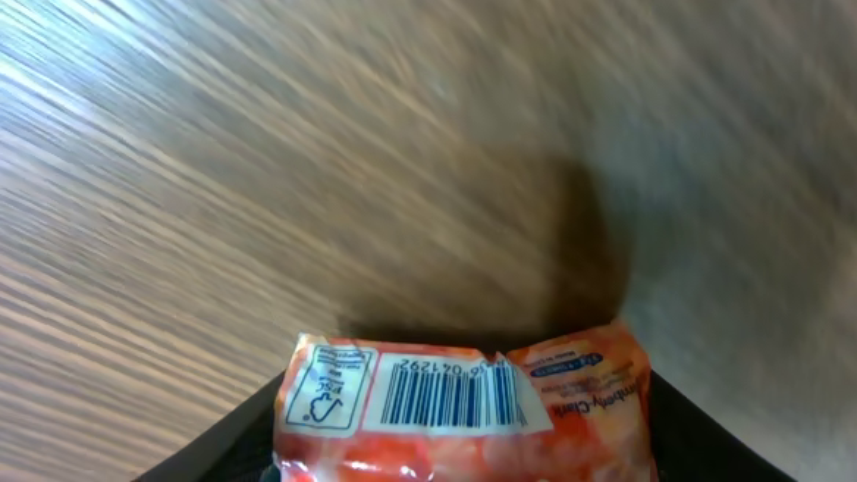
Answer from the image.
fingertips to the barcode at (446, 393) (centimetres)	2.2
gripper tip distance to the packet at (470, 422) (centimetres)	2.5
